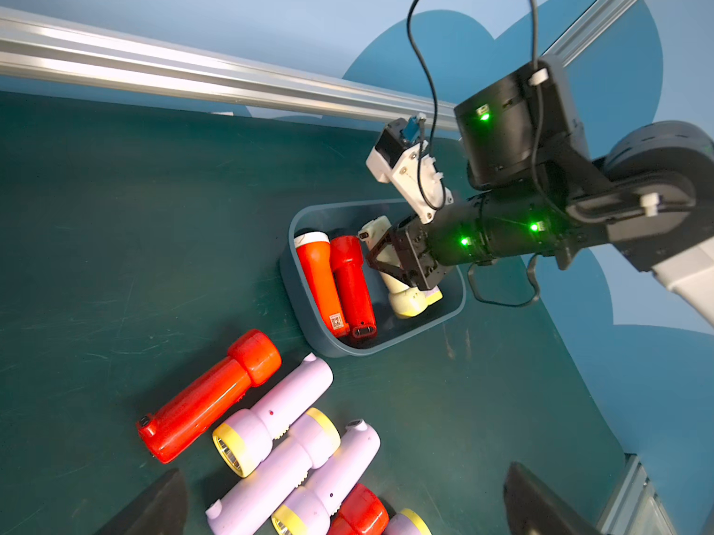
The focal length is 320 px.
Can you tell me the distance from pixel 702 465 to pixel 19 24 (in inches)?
42.27

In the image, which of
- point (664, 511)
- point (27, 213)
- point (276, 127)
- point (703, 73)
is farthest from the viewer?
point (664, 511)

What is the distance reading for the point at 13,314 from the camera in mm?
230

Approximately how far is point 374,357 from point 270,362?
0.15 m

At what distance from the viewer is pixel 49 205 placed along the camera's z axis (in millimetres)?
270

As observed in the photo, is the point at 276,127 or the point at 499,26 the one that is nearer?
the point at 276,127

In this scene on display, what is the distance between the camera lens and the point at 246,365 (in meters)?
0.28

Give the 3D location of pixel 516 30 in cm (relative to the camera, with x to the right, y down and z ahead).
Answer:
(28.2, -39.4, 59.3)

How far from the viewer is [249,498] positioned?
0.783 ft

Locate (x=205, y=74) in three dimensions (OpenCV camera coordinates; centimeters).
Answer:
(-16.3, -19.2, 34.1)

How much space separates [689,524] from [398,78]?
0.93 m

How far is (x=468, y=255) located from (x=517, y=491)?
9.33 inches

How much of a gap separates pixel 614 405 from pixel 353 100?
2.437 ft

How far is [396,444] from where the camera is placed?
14.27 inches

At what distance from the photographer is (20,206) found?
0.26 m

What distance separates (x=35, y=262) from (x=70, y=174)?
0.284 feet

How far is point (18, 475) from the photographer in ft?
0.66

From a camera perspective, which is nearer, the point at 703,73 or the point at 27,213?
the point at 27,213

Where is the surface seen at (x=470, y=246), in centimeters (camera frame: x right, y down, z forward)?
(10.4, -1.7, 29.5)

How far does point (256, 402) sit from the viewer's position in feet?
0.91

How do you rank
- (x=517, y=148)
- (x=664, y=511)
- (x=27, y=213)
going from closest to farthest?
(x=517, y=148)
(x=27, y=213)
(x=664, y=511)

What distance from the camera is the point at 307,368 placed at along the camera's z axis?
308 mm

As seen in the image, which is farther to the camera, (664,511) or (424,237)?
(664,511)
